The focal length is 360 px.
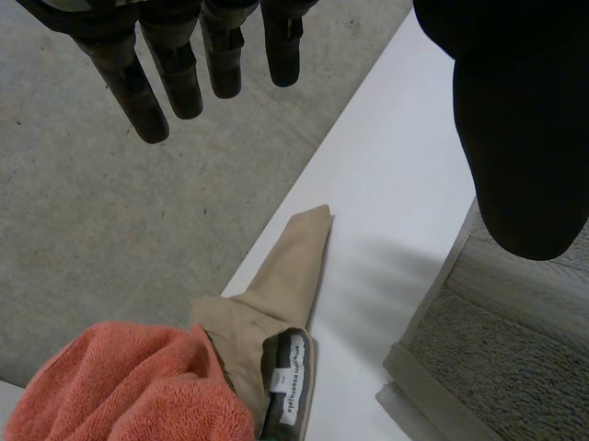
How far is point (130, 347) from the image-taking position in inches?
11.76

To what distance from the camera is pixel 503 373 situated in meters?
0.18

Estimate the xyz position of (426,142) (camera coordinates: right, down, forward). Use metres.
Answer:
(0.130, -0.081, 0.359)

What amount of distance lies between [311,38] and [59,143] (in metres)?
0.43

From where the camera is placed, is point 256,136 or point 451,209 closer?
point 451,209

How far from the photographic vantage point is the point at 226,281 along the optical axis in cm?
62.0

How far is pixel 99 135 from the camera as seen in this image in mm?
521

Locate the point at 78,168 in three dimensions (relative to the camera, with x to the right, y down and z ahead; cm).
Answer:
(-31.3, -8.0, 51.7)

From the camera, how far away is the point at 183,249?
23.12 inches

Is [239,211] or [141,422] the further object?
[239,211]

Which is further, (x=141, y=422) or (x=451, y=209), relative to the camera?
(x=451, y=209)

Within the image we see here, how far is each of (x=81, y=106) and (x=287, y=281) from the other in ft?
1.30

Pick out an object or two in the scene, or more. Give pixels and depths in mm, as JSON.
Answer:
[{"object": "tan cloth", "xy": [290, 266], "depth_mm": 378}, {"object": "orange towel", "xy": [130, 390], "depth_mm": 266}]

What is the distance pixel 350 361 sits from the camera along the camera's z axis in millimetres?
273

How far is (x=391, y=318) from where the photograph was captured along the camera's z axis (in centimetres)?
26.4

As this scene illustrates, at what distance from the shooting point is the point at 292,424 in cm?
27.6

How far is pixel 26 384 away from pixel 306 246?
48.9cm

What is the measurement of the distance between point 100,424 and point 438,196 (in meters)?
0.30
